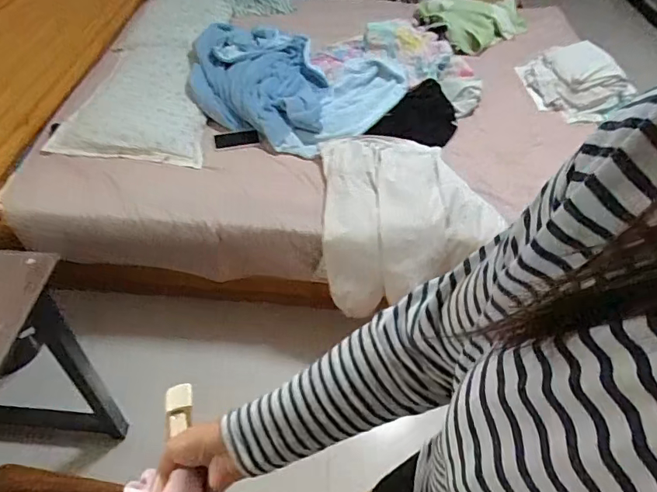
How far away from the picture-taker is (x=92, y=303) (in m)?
1.580

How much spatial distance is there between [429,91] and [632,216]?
66.75 inches

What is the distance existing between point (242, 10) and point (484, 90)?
1290 mm

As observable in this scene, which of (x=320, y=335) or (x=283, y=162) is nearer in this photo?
(x=283, y=162)

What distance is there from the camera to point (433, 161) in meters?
1.473

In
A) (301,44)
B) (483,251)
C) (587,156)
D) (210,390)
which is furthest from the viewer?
(301,44)

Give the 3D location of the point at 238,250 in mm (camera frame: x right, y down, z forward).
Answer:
(-272, 12, 1403)

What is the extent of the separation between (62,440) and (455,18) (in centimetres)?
231.1

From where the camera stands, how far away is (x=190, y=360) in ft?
5.263

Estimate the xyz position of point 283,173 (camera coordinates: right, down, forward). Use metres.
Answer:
(-0.148, -0.235, 1.497)

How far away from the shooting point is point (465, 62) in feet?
6.365

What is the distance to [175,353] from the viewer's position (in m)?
1.588

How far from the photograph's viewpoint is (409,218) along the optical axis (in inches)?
53.56

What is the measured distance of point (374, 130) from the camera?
1.639 meters

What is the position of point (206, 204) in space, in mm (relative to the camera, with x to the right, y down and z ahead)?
(-365, -124, 1374)

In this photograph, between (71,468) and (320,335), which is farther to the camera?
(320,335)

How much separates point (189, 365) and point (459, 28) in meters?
1.881

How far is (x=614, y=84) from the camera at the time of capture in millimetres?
1777

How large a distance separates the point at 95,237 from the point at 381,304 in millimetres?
893

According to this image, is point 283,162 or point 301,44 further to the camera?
point 301,44

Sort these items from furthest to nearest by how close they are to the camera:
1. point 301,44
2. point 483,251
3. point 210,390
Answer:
1. point 301,44
2. point 210,390
3. point 483,251

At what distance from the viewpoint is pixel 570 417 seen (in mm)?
214

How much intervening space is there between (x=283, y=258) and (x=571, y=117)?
4.096 ft
